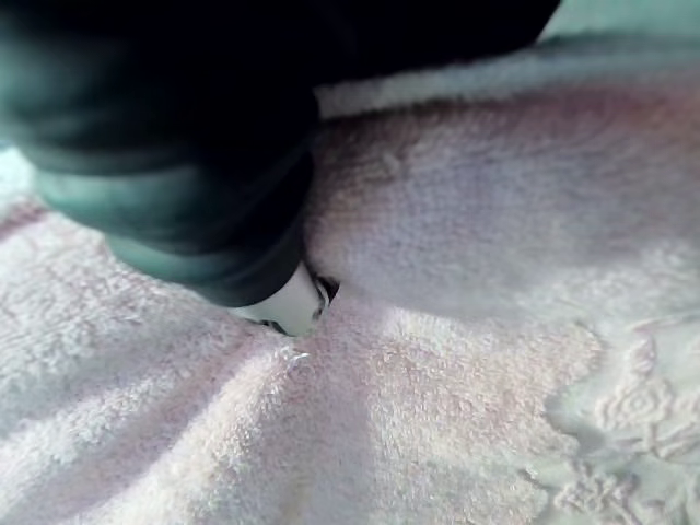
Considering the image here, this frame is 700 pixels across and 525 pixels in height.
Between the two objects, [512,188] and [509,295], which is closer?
[512,188]

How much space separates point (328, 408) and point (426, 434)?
3.7 centimetres

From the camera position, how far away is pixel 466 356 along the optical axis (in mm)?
122

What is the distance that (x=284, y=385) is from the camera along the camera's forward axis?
0.11m

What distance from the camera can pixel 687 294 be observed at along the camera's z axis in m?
0.10

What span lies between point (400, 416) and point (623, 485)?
87mm

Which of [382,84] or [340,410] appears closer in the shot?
[382,84]

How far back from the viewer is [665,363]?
11.2 cm

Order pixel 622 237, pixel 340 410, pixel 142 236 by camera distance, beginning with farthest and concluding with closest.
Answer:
pixel 340 410 → pixel 622 237 → pixel 142 236

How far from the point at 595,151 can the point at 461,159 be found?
3.2cm

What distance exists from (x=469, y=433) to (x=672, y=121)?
10.8 cm

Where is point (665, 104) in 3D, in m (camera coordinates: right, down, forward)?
(0.072, -0.038, 0.072)

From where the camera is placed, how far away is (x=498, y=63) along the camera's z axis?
0.07m

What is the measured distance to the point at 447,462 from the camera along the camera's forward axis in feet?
0.39

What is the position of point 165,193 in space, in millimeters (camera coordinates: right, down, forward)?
(-34, -16, 64)

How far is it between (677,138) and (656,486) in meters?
0.14

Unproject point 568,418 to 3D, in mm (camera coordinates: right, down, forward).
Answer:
(85, 53, 122)

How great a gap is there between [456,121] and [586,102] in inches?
1.12

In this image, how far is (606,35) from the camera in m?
0.08

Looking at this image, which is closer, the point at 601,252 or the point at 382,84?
the point at 382,84

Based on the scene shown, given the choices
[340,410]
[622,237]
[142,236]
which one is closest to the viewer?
[142,236]

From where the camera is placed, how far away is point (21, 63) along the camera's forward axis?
1.73 inches

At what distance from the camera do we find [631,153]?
81 millimetres
